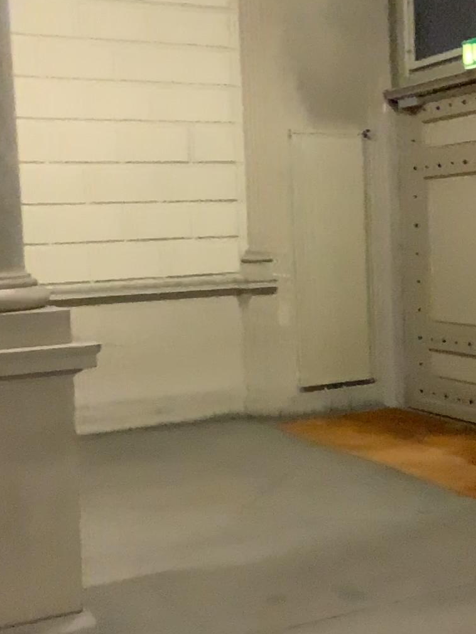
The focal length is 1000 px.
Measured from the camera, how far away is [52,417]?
3954 mm

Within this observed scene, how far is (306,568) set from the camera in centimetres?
498

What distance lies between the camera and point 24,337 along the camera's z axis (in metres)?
3.90

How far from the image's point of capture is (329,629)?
426 cm

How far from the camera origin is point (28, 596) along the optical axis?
395 centimetres
